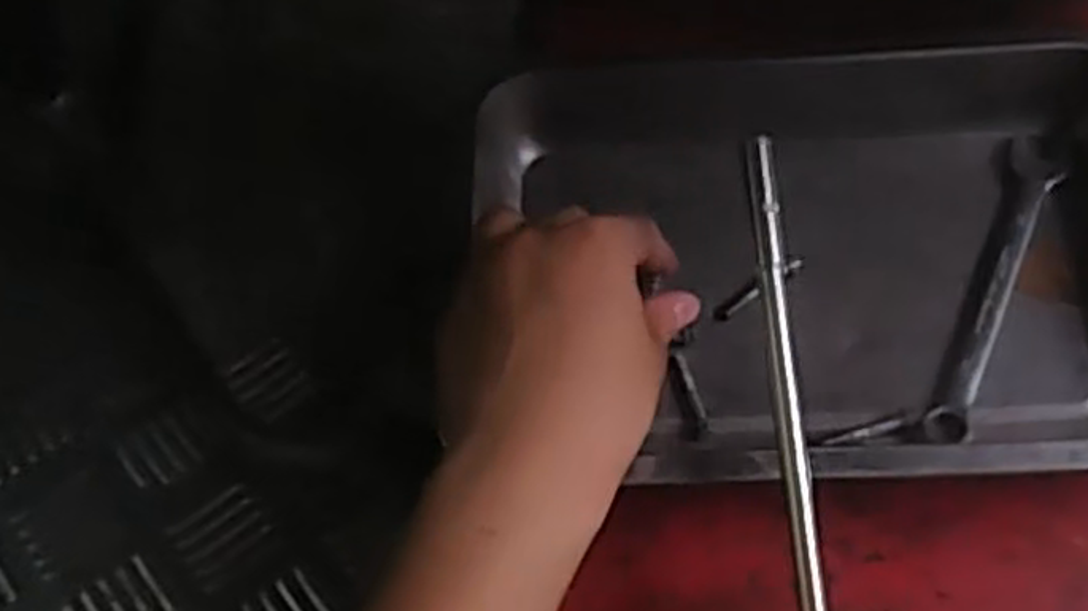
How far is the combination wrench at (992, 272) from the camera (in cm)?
49.0
